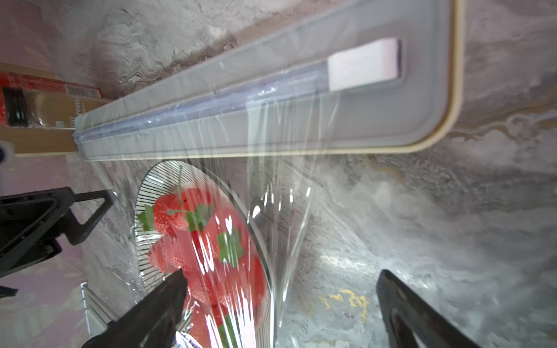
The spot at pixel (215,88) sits 10.4 cm from the camera.
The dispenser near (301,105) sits 8.0 cm from the camera.
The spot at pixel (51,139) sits 41.2 cm from the camera.
